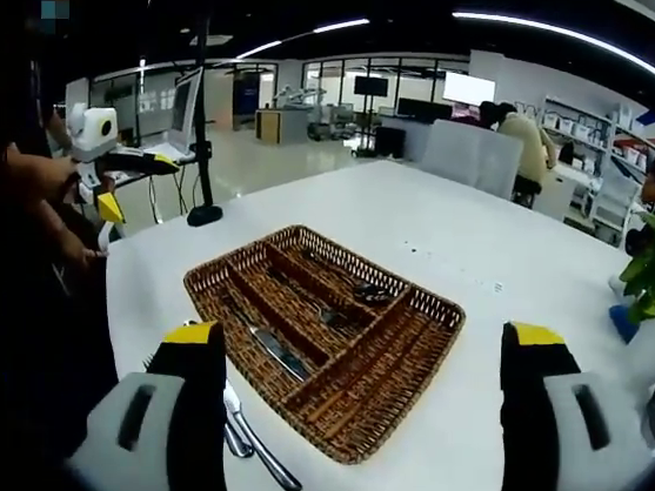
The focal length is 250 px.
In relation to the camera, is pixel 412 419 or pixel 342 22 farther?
pixel 342 22

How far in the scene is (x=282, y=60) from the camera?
16.154 ft

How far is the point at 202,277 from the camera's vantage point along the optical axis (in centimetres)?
37.8

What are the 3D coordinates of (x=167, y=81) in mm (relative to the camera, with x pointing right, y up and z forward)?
(-4126, 3797, 4166)

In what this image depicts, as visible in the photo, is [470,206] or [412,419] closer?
[412,419]

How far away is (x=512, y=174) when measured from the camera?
768 mm

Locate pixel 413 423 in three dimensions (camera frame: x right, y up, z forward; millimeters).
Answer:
(88, -206, 217)

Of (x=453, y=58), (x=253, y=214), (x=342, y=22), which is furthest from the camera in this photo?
(x=453, y=58)

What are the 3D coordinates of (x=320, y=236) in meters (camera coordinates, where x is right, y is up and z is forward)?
(-0.013, 0.016, 0.458)

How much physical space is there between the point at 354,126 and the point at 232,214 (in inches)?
206.97

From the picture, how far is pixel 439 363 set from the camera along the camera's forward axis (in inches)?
9.28

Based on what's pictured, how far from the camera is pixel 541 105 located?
2.37m

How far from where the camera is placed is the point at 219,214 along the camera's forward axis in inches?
23.83

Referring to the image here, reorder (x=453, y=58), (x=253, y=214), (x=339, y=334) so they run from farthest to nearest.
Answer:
(x=453, y=58) > (x=253, y=214) > (x=339, y=334)

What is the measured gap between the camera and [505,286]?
39.6 centimetres

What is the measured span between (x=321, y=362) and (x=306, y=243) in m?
0.27

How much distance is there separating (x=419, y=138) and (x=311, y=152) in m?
1.96

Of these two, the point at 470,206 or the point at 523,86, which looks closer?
the point at 470,206

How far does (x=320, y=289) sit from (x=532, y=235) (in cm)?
64.6

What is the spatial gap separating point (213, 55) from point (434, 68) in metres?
5.32

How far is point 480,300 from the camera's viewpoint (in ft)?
1.23

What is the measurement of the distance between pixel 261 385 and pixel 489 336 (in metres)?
0.32

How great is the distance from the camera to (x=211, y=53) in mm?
4321
